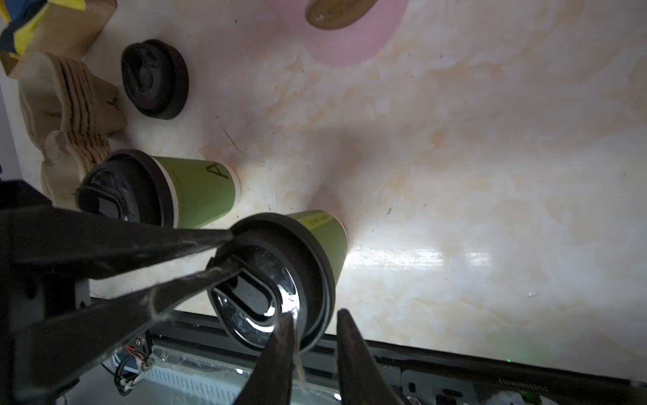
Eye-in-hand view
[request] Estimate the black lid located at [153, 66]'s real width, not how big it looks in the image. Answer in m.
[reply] 0.086m
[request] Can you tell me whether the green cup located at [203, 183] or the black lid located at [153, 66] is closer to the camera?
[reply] the green cup
